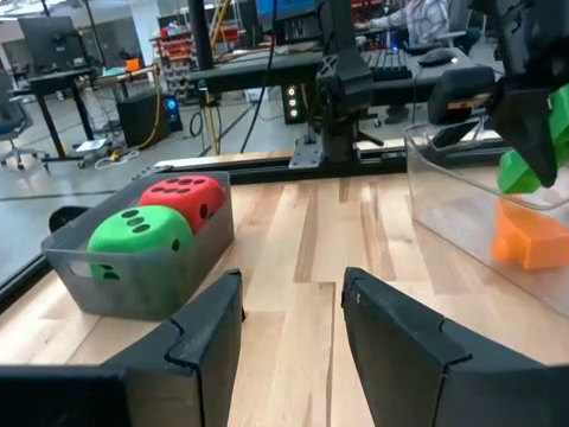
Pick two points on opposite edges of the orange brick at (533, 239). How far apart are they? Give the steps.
Real size ~ 5.4 cm
Edges: (523, 269), (542, 214)
Size in the image = sqrt((542 - 523)**2 + (269 - 214)**2) = 58 px
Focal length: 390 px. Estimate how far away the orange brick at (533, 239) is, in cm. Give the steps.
Distance from the camera = focal length * real size / size in the image = 390 * 5.4 / 58 = 36.3 cm
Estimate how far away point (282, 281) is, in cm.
39.5
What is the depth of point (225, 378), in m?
0.081
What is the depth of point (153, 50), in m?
4.868
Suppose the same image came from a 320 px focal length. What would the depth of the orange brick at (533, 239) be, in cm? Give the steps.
Distance from the camera = focal length * real size / size in the image = 320 * 5.4 / 58 = 29.8 cm
